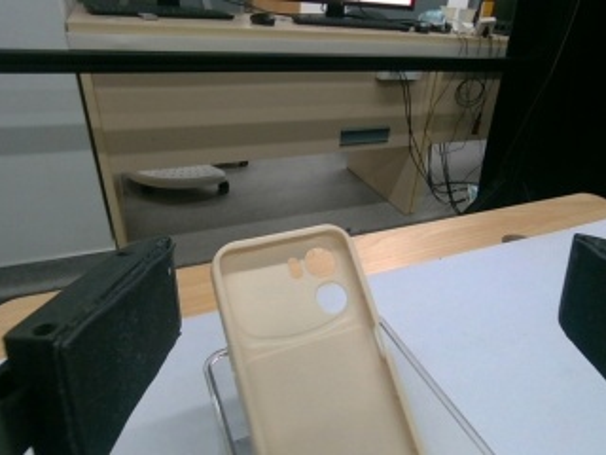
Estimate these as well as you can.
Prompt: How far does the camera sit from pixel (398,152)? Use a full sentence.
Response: The estimated depth of pixel (398,152) from the camera is 176.0 cm.

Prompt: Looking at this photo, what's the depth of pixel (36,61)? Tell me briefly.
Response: Measured from the camera, pixel (36,61) is 81.4 cm away.

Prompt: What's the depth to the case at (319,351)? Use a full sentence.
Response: Looking through the camera, the case at (319,351) is about 21.7 cm away.

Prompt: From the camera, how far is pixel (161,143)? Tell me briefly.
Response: The camera depth at pixel (161,143) is 130.0 cm.

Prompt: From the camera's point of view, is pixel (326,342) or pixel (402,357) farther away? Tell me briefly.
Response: For pixel (402,357) versus pixel (326,342), the deeper object is pixel (402,357).

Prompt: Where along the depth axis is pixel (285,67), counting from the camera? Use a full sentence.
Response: Relative to the camera, pixel (285,67) sits at a depth of 99.3 cm.

